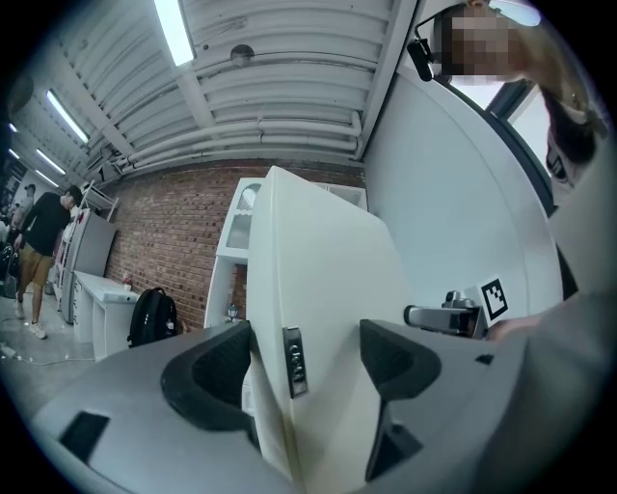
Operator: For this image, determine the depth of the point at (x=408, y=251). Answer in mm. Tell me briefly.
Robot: Relative to the camera, the point at (x=408, y=251) sits at a depth of 816 millimeters.
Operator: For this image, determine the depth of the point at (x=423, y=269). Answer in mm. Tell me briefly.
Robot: Relative to the camera, the point at (x=423, y=269) sits at a depth of 673 millimeters.
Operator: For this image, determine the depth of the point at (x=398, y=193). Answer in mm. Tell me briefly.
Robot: Relative to the camera, the point at (x=398, y=193) sits at a depth of 951 millimeters.
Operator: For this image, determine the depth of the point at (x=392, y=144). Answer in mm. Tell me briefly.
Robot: Relative to the camera, the point at (x=392, y=144) sits at a depth of 987 millimeters.
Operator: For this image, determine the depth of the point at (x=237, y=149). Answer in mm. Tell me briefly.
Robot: Relative to the camera, the point at (x=237, y=149) sits at a depth of 1454 millimeters.
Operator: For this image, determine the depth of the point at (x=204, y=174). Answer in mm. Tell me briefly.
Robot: Relative to the camera, the point at (x=204, y=174) sits at a depth of 1536 millimeters.
